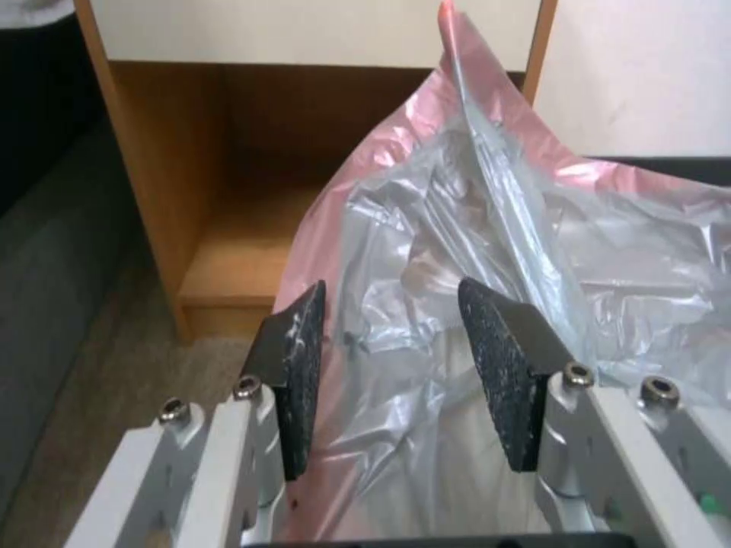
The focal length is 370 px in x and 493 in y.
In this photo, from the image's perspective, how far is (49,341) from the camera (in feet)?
1.439

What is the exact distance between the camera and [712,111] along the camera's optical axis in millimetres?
703

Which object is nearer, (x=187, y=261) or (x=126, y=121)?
(x=126, y=121)

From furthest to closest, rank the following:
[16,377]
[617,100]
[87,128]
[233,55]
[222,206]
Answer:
[617,100], [222,206], [87,128], [16,377], [233,55]

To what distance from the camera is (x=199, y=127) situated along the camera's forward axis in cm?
51.8

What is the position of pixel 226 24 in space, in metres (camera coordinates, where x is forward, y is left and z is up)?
(0.317, 0.118, 0.163)

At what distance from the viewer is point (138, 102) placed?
0.373 metres

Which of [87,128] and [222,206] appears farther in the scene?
[222,206]

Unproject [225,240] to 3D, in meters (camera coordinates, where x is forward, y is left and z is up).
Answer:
(0.538, 0.200, 0.039)

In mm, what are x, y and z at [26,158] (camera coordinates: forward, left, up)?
(395, 362, 95)

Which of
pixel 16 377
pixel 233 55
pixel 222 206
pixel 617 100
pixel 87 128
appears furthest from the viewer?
pixel 617 100

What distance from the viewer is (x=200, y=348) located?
0.501 metres

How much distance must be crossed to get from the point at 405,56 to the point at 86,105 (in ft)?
1.342

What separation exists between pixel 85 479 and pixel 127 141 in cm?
27.5

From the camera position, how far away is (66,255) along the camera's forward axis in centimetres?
46.4

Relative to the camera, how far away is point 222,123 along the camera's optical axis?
0.614 metres

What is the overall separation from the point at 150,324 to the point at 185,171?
0.172m

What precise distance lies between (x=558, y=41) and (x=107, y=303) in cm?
78.9

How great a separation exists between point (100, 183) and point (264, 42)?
34.6 centimetres

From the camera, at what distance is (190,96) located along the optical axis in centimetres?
49.5

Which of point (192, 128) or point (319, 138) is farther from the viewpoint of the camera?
point (319, 138)

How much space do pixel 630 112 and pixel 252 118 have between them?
0.712m

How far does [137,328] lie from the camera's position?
0.513 metres
